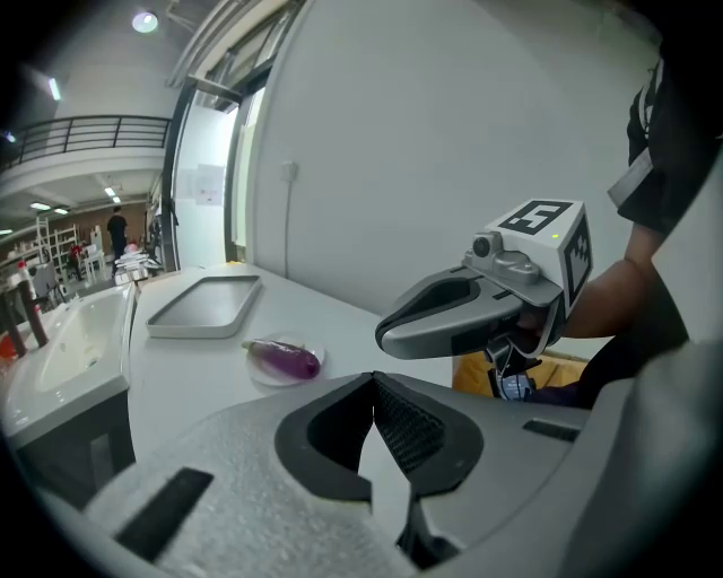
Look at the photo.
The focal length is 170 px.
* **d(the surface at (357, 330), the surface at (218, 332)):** 14.1 inches
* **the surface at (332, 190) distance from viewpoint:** 26.3 inches
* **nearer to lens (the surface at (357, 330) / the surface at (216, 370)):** the surface at (216, 370)
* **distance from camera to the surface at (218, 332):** 12.8 inches
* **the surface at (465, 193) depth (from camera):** 19.4 inches
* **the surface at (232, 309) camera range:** 17.2 inches
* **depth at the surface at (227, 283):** 23.1 inches
